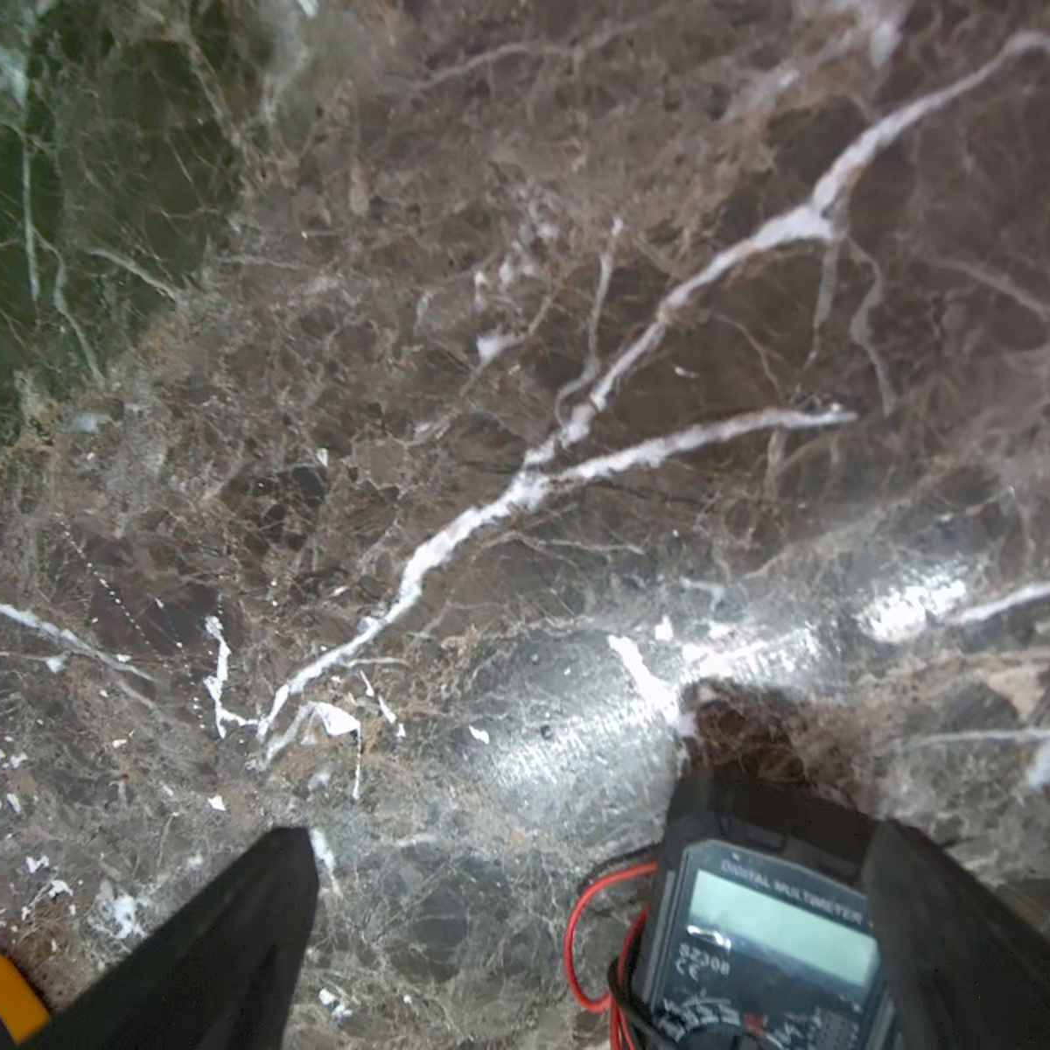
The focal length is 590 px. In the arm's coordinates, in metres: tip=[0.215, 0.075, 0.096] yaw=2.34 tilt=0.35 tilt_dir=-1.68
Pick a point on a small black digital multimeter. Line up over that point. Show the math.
Small black digital multimeter: at (755, 971)
Spot straight below the gripper: (658, 644)
Offset right in the image ≈ 0.032 m
Offset up in the image ≈ -0.068 m
Image right, in the arm's axes = (cos(yaw), sin(yaw)) = (cos(2.34), sin(2.34)) = (-0.696, 0.718)
Image up, in the arm's axes = (-sin(yaw), cos(yaw)) = (-0.718, -0.696)
Move = offset right · image right + offset up · image up = 0.032 · (-0.696, 0.718) + (-0.068) · (-0.718, -0.696) = (0.027, 0.070) m
Target = tip + move = (0.215, 0.075) + (0.027, 0.070) = (0.242, 0.145) m
Distance to move = √(0.027² + 0.070²) = 0.075 m
Lined up already (within 0.02 m)? 0.075 ≥ 0.02, so no
